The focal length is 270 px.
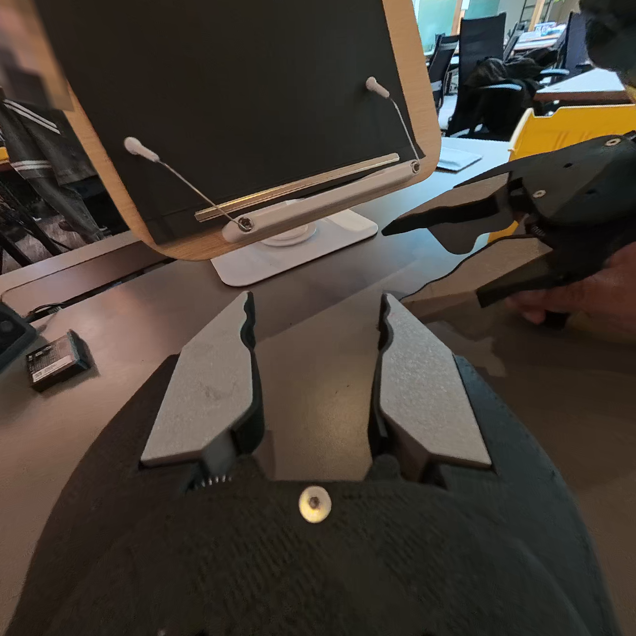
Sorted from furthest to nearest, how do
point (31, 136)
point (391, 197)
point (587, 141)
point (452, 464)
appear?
point (31, 136), point (391, 197), point (587, 141), point (452, 464)

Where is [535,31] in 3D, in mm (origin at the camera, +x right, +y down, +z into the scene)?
(3611, -4761, 4431)

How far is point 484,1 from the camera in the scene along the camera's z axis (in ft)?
15.650

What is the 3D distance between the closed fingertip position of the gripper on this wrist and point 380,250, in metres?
0.214

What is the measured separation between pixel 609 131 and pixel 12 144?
1849 mm

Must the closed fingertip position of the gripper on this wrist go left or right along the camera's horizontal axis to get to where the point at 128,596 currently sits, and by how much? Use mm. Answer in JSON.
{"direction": "left", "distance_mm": 28}

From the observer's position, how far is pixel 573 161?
0.155 m

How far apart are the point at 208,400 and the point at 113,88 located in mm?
236

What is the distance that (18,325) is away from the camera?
0.262 m

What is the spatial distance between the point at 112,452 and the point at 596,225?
8.38 inches

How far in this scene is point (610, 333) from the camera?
213mm

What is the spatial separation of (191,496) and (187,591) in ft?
0.044

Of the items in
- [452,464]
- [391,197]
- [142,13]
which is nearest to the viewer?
[452,464]

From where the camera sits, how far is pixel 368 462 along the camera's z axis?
0.537 ft

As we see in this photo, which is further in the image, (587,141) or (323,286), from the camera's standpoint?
(323,286)

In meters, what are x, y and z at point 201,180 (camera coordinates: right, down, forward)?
(-0.091, -0.108, 0.209)

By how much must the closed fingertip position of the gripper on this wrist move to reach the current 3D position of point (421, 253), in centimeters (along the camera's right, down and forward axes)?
(12.6, -6.3, 17.1)

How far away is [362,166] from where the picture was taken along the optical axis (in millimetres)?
267

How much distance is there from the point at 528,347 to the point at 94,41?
0.377 metres

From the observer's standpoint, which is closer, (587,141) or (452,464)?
(452,464)

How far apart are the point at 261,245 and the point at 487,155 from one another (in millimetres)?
529

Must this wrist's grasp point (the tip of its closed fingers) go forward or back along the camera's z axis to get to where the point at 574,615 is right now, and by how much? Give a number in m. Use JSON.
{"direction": "back", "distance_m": 0.113}

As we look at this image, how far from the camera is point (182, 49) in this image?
0.197 m

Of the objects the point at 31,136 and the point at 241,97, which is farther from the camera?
the point at 31,136

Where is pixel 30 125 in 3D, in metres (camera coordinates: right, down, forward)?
(-1.186, -0.795, 1.100)

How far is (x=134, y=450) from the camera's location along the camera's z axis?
6.2 centimetres

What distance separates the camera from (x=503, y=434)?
6.6 cm
